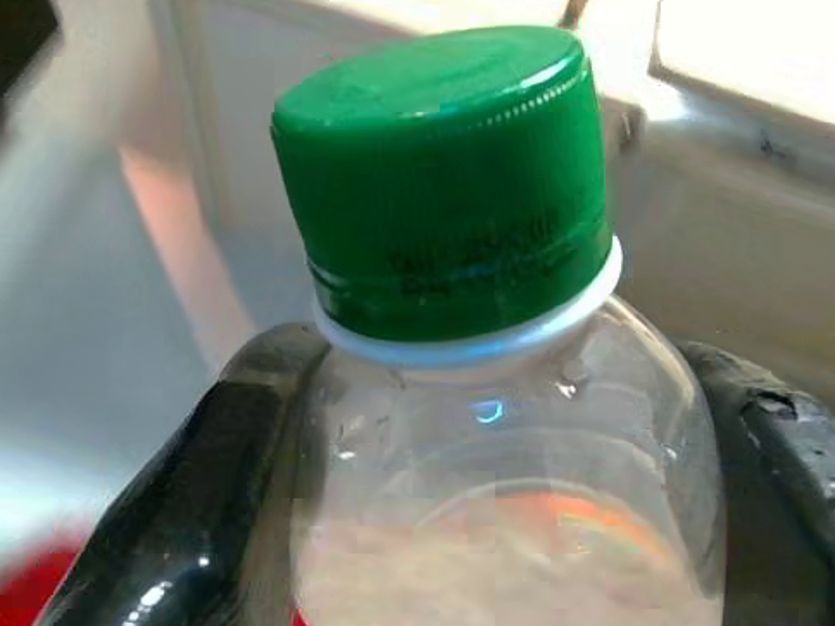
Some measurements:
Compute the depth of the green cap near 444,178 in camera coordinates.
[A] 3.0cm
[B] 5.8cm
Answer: B
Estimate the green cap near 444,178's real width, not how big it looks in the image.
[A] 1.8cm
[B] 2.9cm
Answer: B
